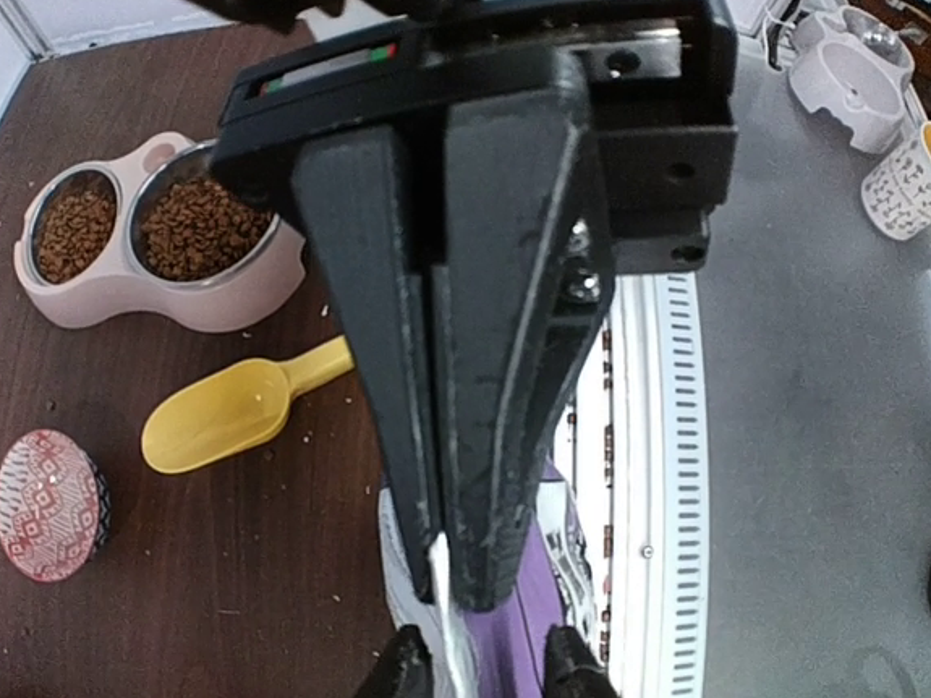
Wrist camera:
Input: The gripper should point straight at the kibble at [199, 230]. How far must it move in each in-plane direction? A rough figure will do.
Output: left: 22 centimeters, then up: 3 centimeters
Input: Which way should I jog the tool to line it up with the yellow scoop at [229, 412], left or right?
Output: left
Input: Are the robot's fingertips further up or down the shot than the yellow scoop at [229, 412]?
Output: down
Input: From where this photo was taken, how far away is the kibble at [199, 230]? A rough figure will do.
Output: approximately 37 centimeters
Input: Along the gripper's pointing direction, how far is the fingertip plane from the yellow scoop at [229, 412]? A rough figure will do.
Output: approximately 25 centimeters
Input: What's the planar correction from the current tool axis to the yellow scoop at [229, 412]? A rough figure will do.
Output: left: 18 centimeters, then down: 9 centimeters
